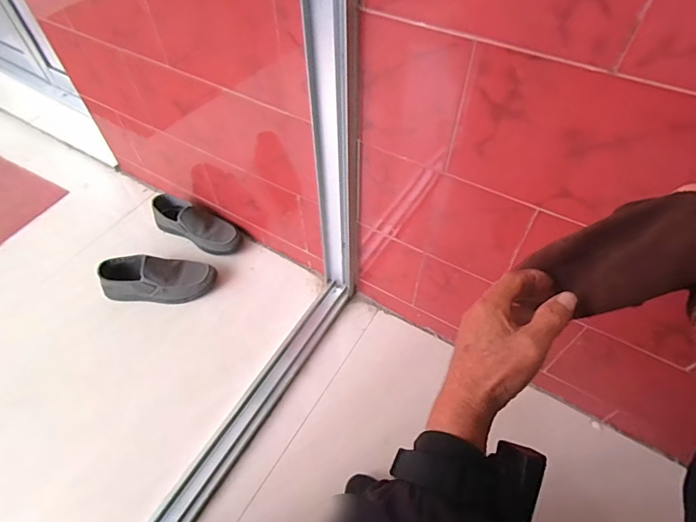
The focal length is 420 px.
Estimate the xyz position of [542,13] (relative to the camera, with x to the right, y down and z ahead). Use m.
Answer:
(0.200, -0.254, 0.427)

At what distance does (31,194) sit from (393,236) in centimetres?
113.4

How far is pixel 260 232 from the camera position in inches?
44.03

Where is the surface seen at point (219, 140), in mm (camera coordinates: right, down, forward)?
(-402, -377, 1295)

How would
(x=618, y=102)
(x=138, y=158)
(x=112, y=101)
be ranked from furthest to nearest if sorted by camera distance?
(x=138, y=158)
(x=112, y=101)
(x=618, y=102)

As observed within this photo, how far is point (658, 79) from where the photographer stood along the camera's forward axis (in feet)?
1.355

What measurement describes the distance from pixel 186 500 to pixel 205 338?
0.360m

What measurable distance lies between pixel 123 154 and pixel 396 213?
905 millimetres

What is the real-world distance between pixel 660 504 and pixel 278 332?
0.842 meters

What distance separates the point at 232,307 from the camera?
3.474ft

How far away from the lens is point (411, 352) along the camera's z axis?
0.986 meters

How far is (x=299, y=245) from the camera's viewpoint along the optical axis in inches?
41.11

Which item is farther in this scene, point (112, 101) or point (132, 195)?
point (132, 195)

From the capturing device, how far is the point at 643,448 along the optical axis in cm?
81.0

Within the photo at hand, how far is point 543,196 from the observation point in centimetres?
57.6

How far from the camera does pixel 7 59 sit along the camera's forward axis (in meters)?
1.580

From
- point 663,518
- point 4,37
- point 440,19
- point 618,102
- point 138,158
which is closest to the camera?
point 618,102

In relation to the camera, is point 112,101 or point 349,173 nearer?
point 349,173

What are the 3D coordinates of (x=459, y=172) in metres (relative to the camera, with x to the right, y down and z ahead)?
(0.169, -0.135, 0.631)

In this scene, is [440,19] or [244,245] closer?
[440,19]

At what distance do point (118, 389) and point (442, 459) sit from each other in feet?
2.864

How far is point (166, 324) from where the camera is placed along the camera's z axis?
3.329 feet

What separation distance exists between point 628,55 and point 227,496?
90.9 cm
